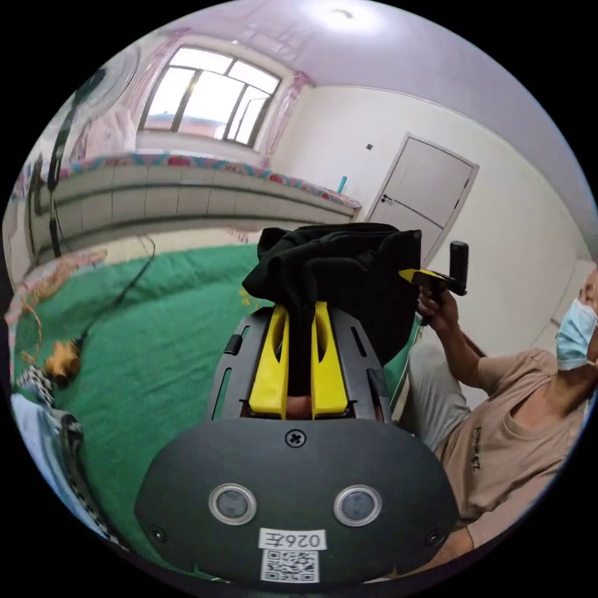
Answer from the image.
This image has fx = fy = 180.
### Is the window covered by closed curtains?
No, it's uncovered.

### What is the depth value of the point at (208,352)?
~328 mm

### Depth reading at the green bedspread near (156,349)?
~280 mm

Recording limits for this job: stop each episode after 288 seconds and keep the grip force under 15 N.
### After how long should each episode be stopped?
288 seconds

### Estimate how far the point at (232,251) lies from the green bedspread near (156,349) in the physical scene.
~472 mm

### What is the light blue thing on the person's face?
A face mask

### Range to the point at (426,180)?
~1774 mm

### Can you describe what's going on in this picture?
A gripper with yellow jaws is at a bunched-up black cloth above a green-covered surface in a bright room. On the right, a person in a tan T-shirt and a face mask holds up another black and yellow hand-held device. A window, pale walls and a closed door are in the background.

